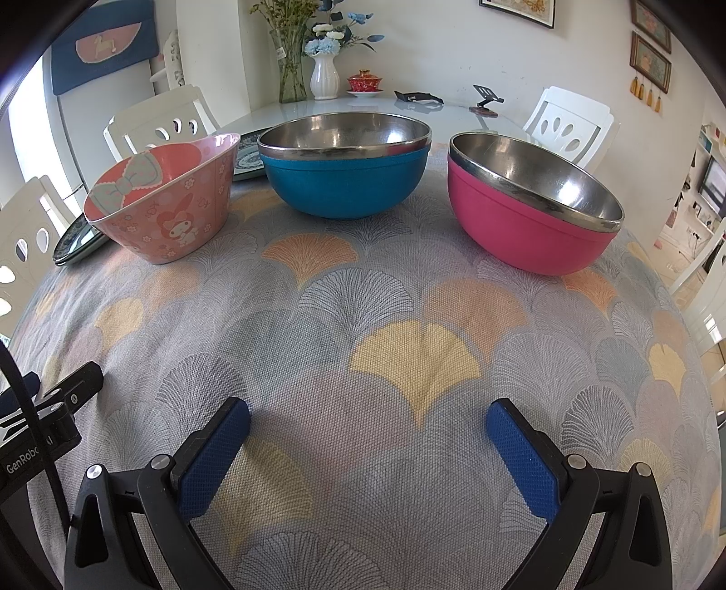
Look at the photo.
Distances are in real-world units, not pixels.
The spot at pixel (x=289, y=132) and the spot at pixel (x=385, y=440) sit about 0.22 m from each other.
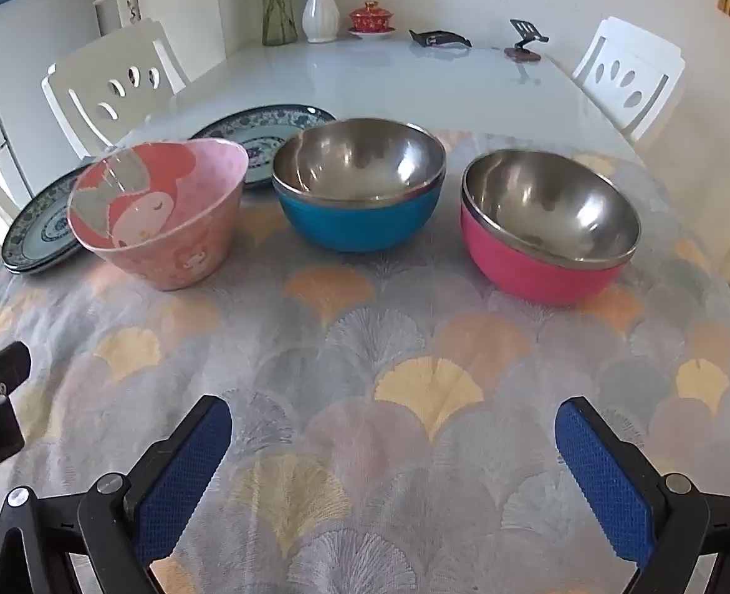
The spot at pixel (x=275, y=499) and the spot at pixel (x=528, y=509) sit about 0.12 m from each other.
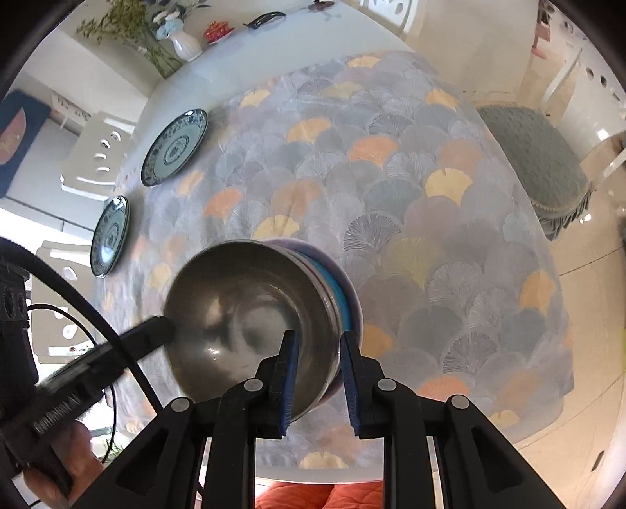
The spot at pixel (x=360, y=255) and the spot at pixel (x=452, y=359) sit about 0.13 m from each other.
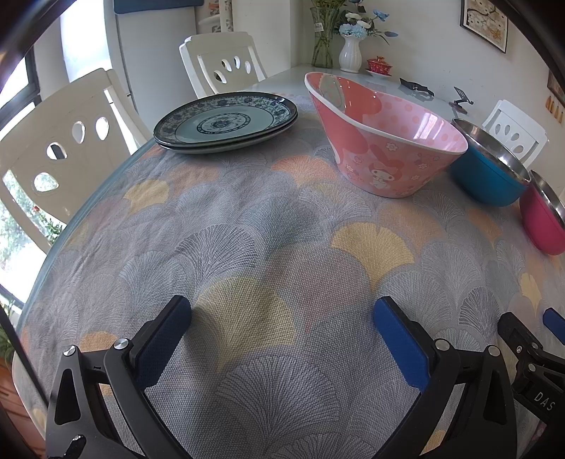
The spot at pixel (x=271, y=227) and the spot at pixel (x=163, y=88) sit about 1.05 m from each other.
